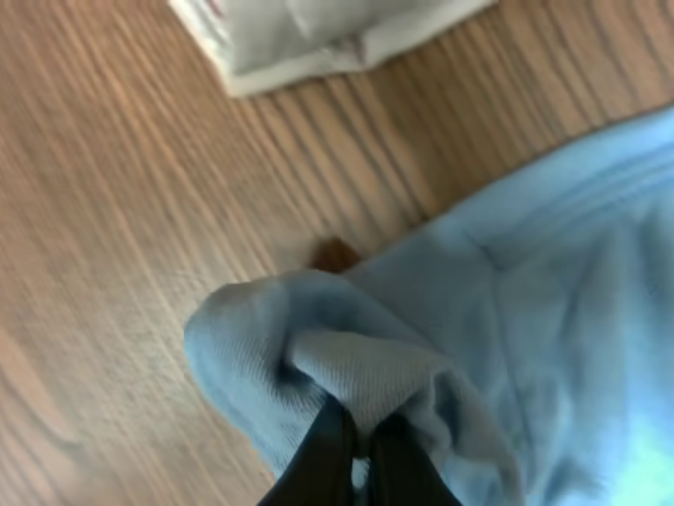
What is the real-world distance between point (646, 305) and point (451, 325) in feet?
0.18

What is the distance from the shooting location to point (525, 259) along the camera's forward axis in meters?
0.13

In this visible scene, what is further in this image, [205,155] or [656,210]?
[205,155]

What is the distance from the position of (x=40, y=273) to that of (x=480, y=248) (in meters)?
0.15

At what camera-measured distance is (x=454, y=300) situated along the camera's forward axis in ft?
0.44

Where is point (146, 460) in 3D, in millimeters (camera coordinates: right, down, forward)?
(-71, 77, 173)

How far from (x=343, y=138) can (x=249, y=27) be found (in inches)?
1.82

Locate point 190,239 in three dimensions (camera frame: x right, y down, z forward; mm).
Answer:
(-49, -4, 155)

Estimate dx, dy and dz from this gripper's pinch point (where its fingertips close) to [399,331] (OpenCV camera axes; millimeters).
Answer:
(13, -11, 37)

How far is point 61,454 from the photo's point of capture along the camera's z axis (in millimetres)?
182

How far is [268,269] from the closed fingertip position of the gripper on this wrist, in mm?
68

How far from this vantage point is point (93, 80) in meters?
0.15

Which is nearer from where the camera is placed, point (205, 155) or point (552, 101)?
point (552, 101)

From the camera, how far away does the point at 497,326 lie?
13.2 centimetres

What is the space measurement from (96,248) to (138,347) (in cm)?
3.8

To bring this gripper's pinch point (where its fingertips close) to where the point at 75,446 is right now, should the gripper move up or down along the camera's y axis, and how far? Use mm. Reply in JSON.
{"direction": "down", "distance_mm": 40}

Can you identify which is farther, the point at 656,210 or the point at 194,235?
the point at 194,235

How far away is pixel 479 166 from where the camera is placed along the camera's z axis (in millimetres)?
130

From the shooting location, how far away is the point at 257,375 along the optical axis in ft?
0.33

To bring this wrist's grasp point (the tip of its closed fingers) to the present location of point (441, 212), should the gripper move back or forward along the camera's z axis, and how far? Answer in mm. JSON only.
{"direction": "forward", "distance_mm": 40}

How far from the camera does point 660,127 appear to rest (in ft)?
0.38

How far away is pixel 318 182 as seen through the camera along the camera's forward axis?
0.14 meters

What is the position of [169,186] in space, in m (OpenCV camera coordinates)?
(-0.055, -0.022, 0.154)

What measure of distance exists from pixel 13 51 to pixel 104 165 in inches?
1.94

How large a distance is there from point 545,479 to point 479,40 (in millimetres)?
132
